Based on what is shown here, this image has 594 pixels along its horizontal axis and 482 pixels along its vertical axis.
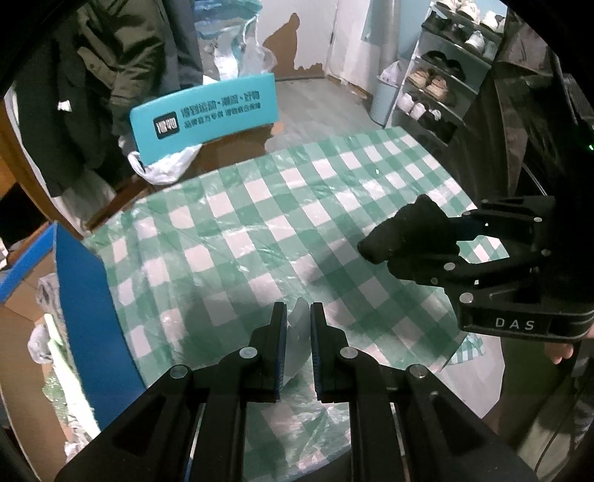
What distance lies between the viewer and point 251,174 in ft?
1.064

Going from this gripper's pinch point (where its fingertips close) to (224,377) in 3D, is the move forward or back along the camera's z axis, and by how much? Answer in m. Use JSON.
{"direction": "back", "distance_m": 0.065}

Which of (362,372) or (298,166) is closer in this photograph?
(362,372)

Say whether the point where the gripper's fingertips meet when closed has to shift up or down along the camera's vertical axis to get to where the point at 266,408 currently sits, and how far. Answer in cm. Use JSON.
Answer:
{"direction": "down", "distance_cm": 12.6}

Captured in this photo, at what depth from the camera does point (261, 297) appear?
256mm

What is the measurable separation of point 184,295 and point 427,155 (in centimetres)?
51.6

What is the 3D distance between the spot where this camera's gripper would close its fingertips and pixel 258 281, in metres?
0.140

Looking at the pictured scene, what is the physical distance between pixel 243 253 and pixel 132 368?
20.0 cm

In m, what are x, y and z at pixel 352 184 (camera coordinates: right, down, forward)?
(0.093, -0.109, 0.357)

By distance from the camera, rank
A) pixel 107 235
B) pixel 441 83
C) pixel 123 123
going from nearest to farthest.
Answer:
pixel 107 235
pixel 123 123
pixel 441 83

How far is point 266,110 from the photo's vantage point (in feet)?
1.560

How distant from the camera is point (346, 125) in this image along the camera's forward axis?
1.104 meters

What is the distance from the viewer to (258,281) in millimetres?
264

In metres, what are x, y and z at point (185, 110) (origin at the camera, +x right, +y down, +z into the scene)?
(-0.229, -0.291, 0.368)

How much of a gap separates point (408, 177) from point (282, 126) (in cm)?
42.6

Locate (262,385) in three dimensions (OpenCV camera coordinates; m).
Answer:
(-0.011, 0.046, 0.067)

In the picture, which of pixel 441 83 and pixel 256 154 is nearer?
pixel 256 154

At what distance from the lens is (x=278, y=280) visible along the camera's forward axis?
27.0cm

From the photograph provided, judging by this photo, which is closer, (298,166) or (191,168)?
(298,166)

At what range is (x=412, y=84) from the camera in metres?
0.801

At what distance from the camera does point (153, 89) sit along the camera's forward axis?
0.324 meters

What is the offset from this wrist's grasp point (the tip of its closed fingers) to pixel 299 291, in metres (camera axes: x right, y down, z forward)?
(0.005, 0.014, 0.136)

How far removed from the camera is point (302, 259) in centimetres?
28.8

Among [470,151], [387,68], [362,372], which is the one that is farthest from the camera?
[387,68]

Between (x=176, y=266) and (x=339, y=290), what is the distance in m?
0.200

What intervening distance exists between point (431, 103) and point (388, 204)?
93.8 cm

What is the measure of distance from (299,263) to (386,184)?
0.724 feet
